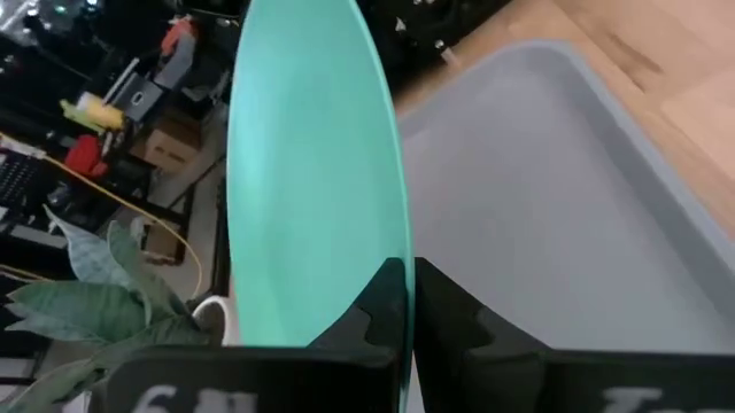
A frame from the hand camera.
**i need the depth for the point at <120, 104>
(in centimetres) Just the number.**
182.7

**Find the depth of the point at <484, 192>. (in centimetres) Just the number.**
33.0

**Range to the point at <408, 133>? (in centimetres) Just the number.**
40.9

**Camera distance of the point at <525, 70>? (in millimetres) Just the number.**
342

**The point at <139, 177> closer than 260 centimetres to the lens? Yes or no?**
no

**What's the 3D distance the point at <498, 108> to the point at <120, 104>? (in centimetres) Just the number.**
205.4

